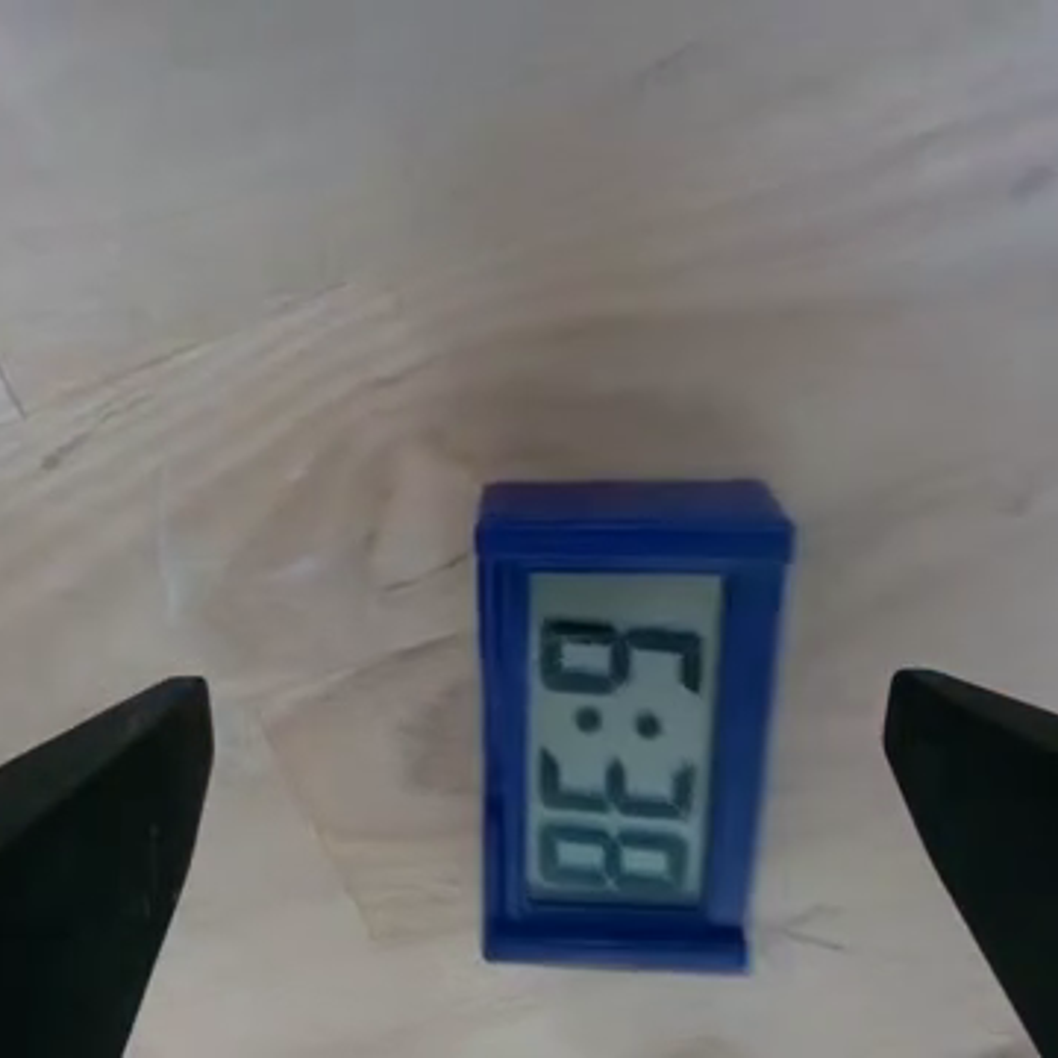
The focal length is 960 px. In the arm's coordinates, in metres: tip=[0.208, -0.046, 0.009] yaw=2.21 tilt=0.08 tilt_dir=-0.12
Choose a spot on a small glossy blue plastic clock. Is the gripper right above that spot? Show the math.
Small glossy blue plastic clock: pixel (630, 721)
Spot straight below the gripper: (542, 656)
Gap right in the picture ≈ 0.012 m
Gap up in the picture ≈ -0.009 m
Picture right, in the arm's axes = (cos(yaw), sin(yaw)) = (cos(2.21), sin(2.21)) = (-0.597, 0.803)
Picture up, in the arm's axes = (-sin(yaw), cos(yaw)) = (-0.803, -0.597)
Move = gap right · picture right + gap up · picture up = 0.012 · (-0.597, 0.803) + (-0.009) · (-0.803, -0.597) = (0.000, 0.015) m
New position = tip + move = (0.208, -0.046) + (0.000, 0.015) = (0.208, -0.031) m
Distance to move = √(0.000² + 0.015²) = 0.015 m
Lined up (within 0.02 m)? 0.015 < 0.02, so yes
